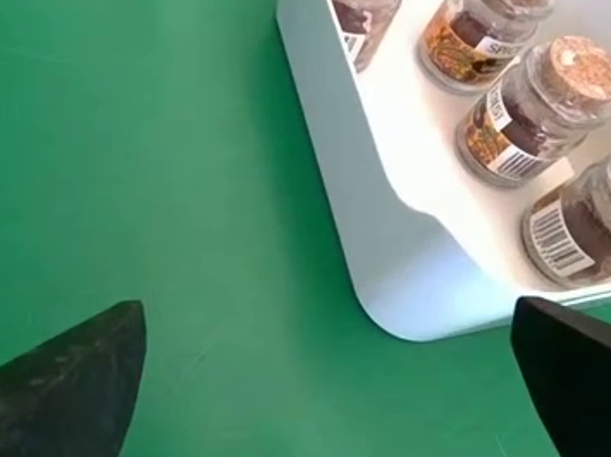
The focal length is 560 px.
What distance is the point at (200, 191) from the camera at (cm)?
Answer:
21.7 cm
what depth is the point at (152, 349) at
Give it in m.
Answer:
0.187 m
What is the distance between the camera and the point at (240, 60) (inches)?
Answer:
9.8 in
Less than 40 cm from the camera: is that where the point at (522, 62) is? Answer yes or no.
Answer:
Yes
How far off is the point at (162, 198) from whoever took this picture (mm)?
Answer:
211 mm
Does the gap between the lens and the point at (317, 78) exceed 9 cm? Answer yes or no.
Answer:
Yes
